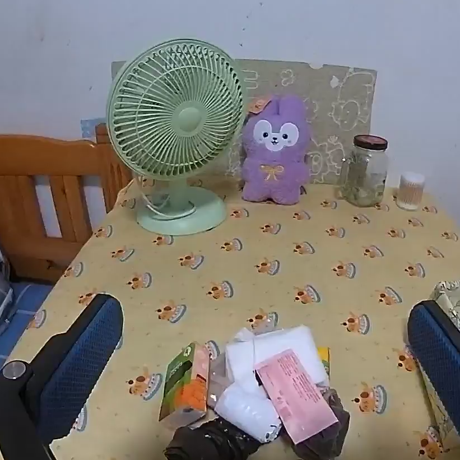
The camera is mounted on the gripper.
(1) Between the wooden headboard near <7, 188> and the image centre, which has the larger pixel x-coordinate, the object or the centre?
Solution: the centre
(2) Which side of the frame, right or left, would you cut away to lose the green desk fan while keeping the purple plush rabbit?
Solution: left
